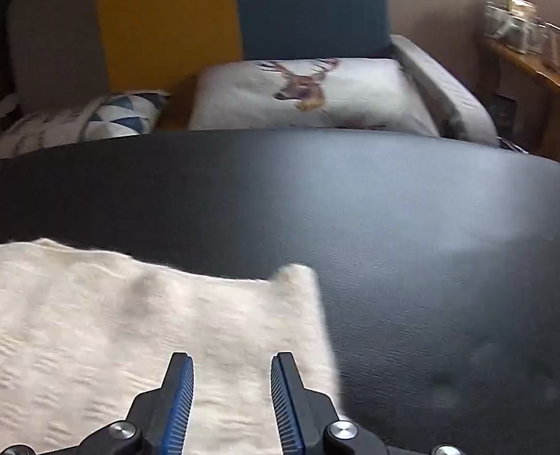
Tell me how far into the scene the spot at pixel <388, 265> sits, measured from the camera. Measure in millimeters. -> It's 241 mm away.
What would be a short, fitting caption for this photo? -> Gripper above cloth on dark table
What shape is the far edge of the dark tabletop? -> It is gently curved, bowing away from the camera.
Checking: how far is the spot at pixel <292, 441> from my camera right now (millimeters)? -> Depth: 73 mm.
Which is the closer of the two, the spot at pixel <372, 397> or the spot at pixel <257, 322>? -> The spot at pixel <372, 397> is in front.
the point at <54, 372> vs the table at <441, 239>, which is further away -> The table.
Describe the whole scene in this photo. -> A cream-coloured cloth lies on a dark tabletop, with two dark gripper fingers reaching in from the bottom edge. Beyond the table is a seat with patterned cushions and a backrest of differently coloured panels. A wooden surface holding some small items is at the top right.
